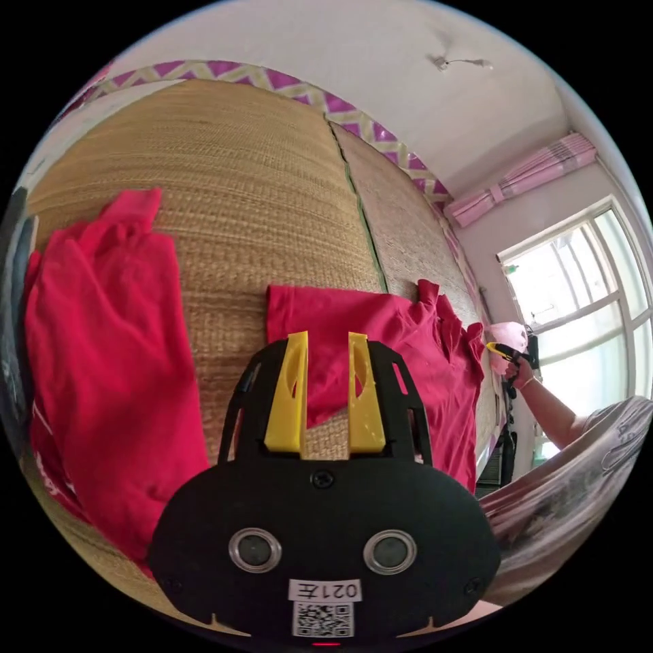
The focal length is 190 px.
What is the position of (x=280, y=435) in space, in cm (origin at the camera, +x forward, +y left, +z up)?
(6.4, 1.8, -3.9)

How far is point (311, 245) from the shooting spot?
1.084ft

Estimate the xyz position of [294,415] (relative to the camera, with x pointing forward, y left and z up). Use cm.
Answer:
(7.2, 1.3, -3.3)

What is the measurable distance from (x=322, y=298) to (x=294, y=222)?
17.0 centimetres

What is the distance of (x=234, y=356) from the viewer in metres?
0.21

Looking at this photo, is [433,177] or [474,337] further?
[433,177]

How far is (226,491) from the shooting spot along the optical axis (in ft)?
0.13

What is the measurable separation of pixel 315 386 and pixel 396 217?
2.561 ft

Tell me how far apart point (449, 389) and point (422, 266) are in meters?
0.47

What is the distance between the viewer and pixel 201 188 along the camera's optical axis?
235mm

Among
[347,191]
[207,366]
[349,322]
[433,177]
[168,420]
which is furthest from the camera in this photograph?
[433,177]

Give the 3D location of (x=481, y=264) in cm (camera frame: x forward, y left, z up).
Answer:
(151.8, -156.6, 69.5)

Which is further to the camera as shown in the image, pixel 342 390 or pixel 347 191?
pixel 347 191

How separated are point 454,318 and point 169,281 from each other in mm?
754

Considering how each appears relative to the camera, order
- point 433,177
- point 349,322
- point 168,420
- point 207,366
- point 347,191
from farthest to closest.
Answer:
point 433,177 > point 347,191 > point 349,322 > point 207,366 > point 168,420

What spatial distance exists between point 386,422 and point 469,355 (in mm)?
796

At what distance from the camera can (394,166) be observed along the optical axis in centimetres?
123.3

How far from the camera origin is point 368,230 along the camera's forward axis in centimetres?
48.8

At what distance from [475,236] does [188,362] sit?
2.41 meters

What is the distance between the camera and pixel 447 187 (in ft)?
4.86

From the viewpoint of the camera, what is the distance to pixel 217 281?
219 millimetres

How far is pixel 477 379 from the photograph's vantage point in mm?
634

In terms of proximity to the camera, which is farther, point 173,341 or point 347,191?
point 347,191
